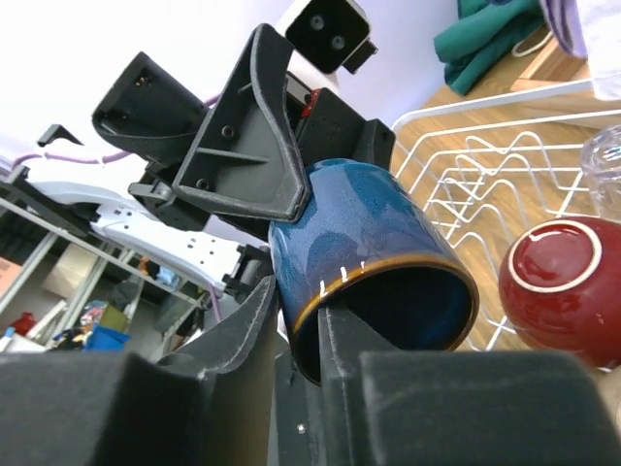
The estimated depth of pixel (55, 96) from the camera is 64.0cm.
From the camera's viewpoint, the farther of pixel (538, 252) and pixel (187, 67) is pixel (187, 67).
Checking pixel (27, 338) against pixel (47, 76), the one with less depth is pixel (47, 76).
